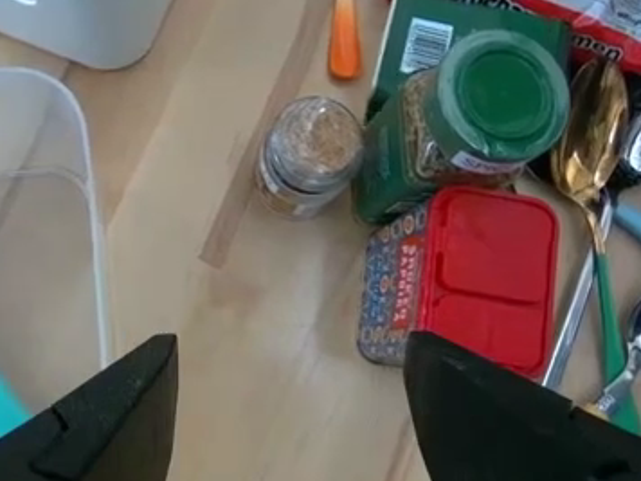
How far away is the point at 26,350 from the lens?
24.3 cm

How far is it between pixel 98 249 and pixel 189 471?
10.7 centimetres

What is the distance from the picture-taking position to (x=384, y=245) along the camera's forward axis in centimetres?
25.7

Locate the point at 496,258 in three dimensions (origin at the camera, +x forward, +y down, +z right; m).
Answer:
(0.211, 0.006, 0.060)

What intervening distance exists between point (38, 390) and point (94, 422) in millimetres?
205

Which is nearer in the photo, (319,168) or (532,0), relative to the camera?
(319,168)

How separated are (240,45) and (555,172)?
16.5 cm

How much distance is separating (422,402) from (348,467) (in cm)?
18.1

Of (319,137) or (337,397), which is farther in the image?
(337,397)

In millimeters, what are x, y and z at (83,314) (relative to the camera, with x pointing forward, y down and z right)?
(252, 33, -107)

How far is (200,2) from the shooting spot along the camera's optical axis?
29.2cm

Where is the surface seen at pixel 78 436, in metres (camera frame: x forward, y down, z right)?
(0.063, 0.022, -0.028)

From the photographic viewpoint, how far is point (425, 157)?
0.656 feet

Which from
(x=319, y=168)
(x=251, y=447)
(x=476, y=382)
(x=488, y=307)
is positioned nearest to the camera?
(x=476, y=382)

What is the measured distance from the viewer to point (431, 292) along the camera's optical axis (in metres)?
0.206

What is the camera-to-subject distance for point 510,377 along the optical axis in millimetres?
89

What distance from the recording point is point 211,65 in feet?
0.941

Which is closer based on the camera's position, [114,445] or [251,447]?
[114,445]

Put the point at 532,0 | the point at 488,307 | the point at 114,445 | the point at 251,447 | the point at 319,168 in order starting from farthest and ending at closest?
the point at 532,0
the point at 251,447
the point at 319,168
the point at 488,307
the point at 114,445

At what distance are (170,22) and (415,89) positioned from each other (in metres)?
0.148

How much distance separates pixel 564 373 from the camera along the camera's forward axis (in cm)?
29.7

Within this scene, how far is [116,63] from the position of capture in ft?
0.875

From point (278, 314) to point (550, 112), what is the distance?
0.461ft
